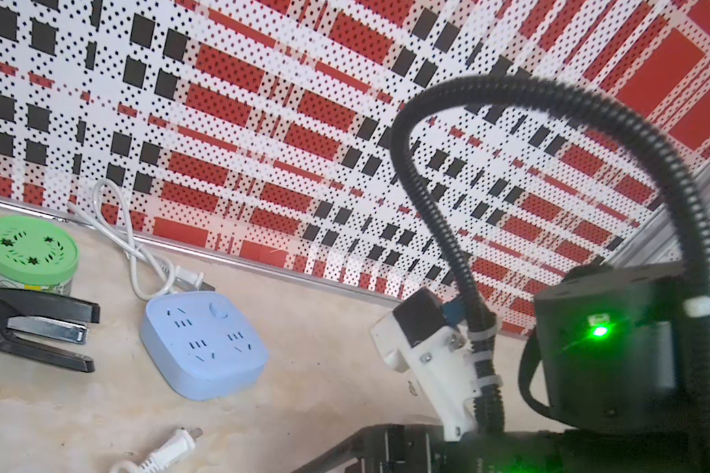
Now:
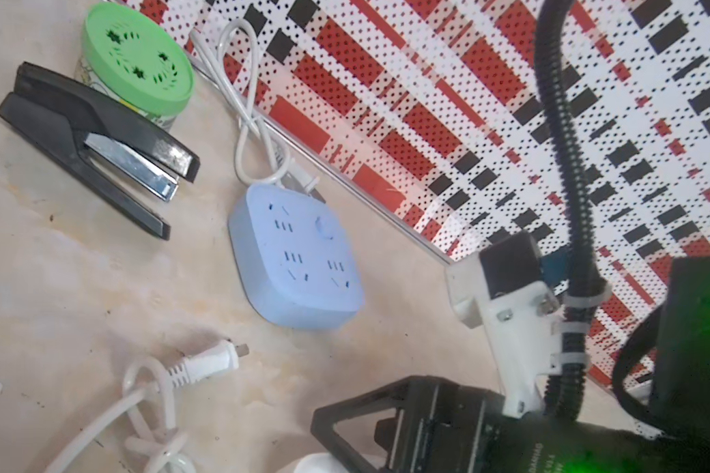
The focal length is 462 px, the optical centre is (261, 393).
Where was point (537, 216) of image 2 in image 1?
[397, 226]
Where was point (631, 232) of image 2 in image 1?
[475, 210]
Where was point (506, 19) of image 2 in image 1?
[304, 105]
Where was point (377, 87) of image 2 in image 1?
[229, 183]
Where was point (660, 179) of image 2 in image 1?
[475, 166]
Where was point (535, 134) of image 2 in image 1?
[365, 171]
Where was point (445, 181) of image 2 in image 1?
[313, 229]
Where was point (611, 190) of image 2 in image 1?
[443, 187]
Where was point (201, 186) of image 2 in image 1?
[108, 319]
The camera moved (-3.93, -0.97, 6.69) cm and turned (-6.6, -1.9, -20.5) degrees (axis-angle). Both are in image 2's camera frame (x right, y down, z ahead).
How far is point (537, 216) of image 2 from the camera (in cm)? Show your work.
Match in image 1: (397, 226)
Lens distortion: small, but non-square pixels can throw off triangulation
Estimated depth: about 54.3 cm
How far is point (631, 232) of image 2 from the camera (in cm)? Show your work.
Match in image 1: (475, 210)
Lens distortion: small, but non-square pixels can throw off triangulation
Estimated depth: about 54.0 cm
